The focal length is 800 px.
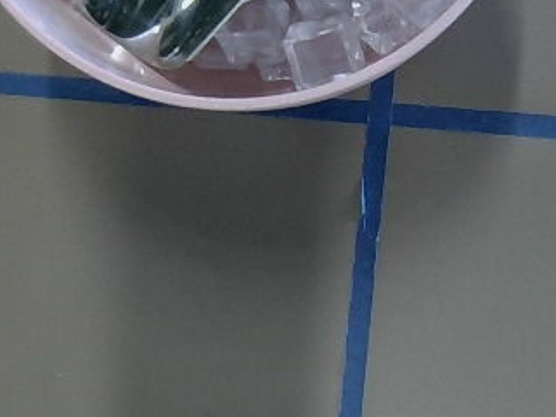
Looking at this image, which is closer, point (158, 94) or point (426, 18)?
point (158, 94)

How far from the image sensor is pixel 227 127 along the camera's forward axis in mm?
361

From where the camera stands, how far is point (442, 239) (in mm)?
340

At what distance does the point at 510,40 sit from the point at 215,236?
15.2 cm

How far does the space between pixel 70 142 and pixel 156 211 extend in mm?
50

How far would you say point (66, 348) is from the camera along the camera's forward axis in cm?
36.9

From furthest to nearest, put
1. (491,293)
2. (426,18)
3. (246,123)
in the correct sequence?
1. (246,123)
2. (491,293)
3. (426,18)

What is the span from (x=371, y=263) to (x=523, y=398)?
8.8cm

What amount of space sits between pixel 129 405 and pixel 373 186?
0.480 ft

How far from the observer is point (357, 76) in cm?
25.4

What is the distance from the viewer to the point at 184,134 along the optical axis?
364 millimetres

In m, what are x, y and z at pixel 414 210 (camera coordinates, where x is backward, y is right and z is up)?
(-0.343, 0.059, -0.001)

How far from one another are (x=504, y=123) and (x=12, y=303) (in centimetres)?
23.2

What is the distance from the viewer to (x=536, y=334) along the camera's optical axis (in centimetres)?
33.0

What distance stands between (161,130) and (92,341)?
0.099m

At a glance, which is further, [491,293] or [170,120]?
[170,120]

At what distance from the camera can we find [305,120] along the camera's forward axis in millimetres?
354

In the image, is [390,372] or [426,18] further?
[390,372]

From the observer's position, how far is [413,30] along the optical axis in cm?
29.9

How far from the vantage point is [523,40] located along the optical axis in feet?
1.109

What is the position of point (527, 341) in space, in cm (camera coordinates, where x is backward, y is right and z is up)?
(-33.0, 10.6, -5.7)

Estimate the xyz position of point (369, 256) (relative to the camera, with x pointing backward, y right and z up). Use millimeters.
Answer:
(-346, 40, -21)

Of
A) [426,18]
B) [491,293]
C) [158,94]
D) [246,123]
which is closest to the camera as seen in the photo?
[158,94]
